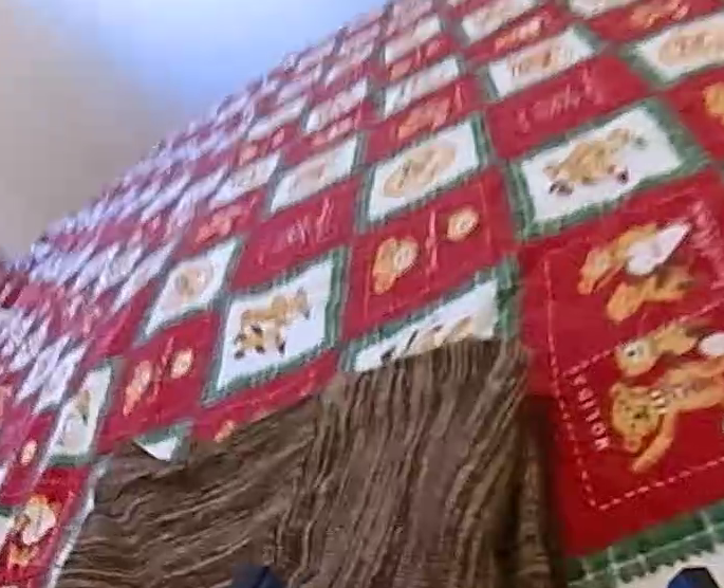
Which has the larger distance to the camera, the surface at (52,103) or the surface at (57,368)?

the surface at (52,103)

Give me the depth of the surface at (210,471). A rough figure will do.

~247 mm

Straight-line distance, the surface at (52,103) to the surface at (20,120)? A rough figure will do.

~154 mm

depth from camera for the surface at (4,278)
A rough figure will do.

~1491 mm

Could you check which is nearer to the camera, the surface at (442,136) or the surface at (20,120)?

the surface at (442,136)

